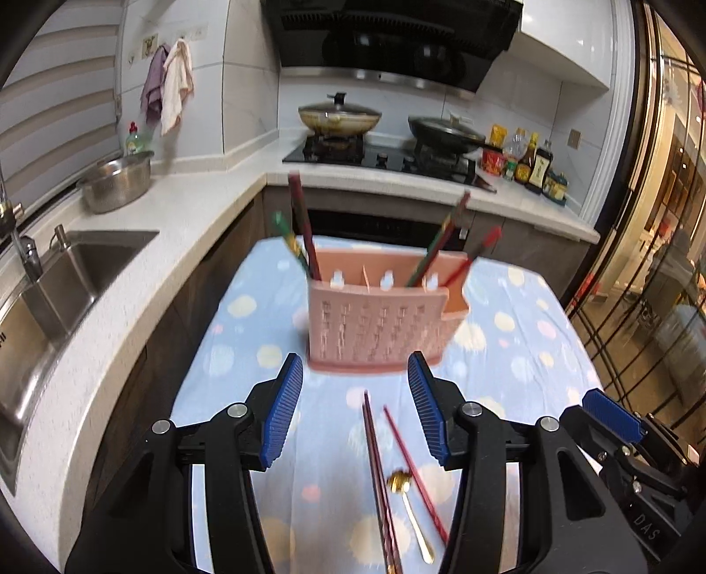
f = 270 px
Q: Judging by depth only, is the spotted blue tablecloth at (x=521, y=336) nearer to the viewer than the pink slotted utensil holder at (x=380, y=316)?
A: No.
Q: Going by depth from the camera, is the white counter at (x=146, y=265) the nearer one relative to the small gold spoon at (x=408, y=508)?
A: No.
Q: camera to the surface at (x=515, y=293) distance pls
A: 0.501 meters.
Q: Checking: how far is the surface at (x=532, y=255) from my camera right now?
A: 0.889 meters.
